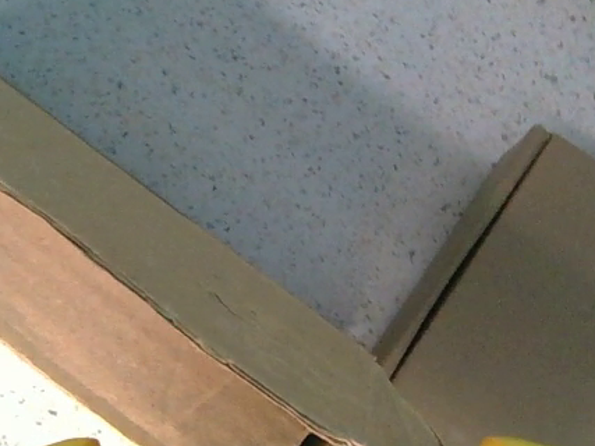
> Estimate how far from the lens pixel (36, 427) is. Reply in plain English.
Around 27.7 cm.
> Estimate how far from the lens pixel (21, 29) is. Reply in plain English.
Around 32.0 cm.
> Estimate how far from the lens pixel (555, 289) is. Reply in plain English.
Around 24.0 cm.
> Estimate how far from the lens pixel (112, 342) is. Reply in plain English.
Around 13.3 cm.
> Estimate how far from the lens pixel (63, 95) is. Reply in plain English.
Around 31.2 cm.
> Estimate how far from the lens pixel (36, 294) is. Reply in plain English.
Around 13.6 cm.
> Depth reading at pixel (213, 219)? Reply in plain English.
30.0 cm, roughly.
